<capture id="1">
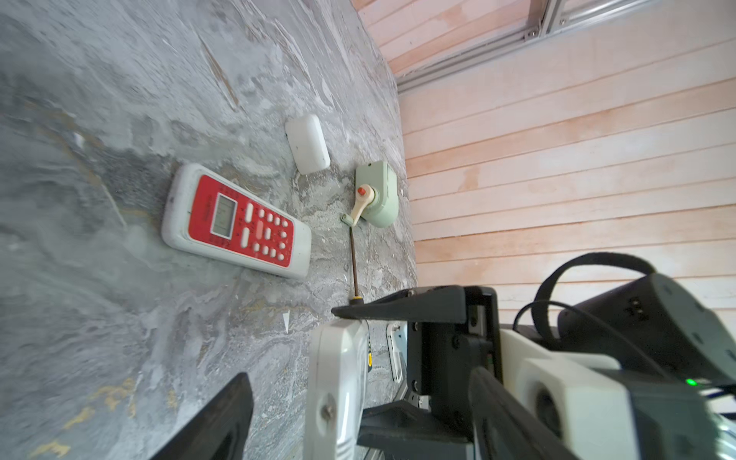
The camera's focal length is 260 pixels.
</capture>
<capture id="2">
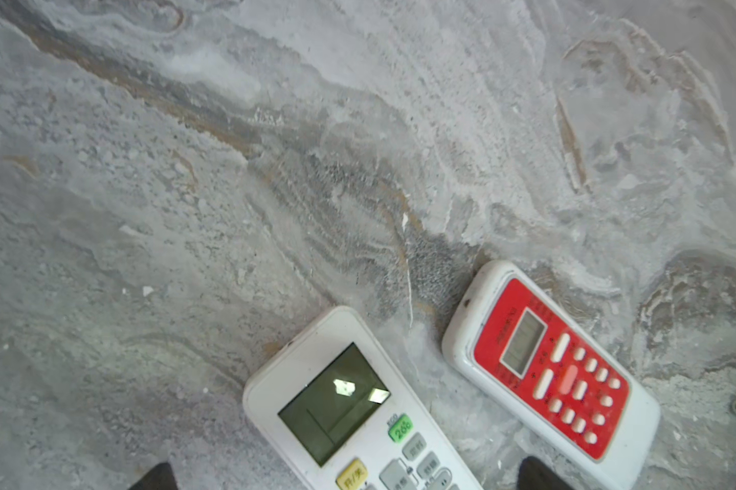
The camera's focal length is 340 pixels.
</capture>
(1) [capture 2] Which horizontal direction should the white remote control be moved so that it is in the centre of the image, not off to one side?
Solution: Left.
